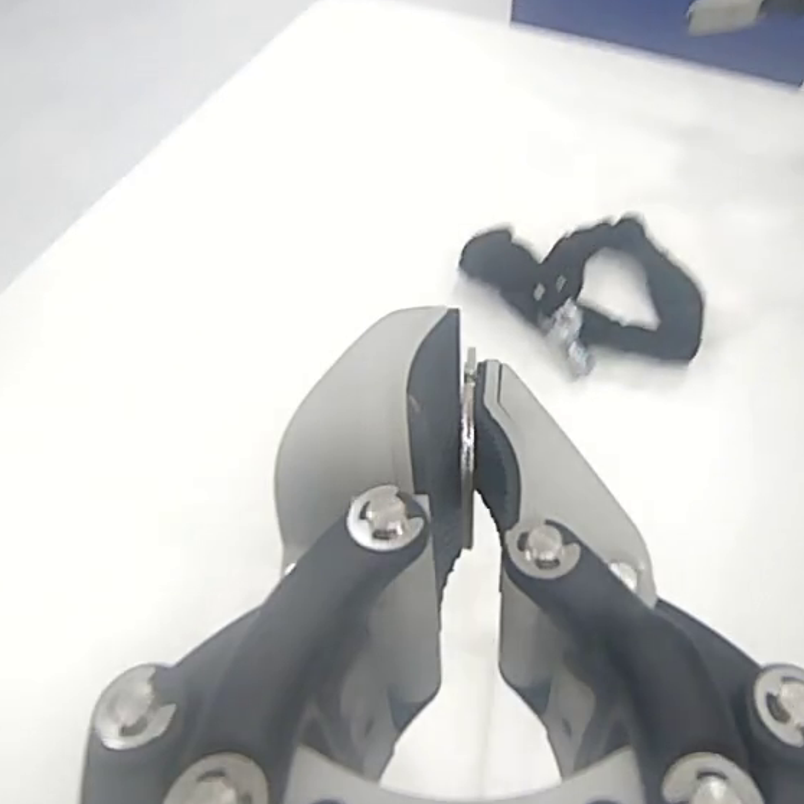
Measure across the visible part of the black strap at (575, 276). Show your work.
Actual span: about 17.1 cm
Opposite edges: (460, 257), (702, 297)
Span in pixels = sqrt((702 - 460)^2 + (297 - 257)^2) = 245 px
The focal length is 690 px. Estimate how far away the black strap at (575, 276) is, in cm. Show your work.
Distance = focal length * actual span / span in pixels = 690 * 17.1 / 245 = 48.2 cm
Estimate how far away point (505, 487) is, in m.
0.11
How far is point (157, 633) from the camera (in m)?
0.34
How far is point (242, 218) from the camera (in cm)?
53.6
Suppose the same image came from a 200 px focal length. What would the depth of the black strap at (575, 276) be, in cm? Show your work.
Distance = focal length * actual span / span in pixels = 200 * 17.1 / 245 = 14.0 cm
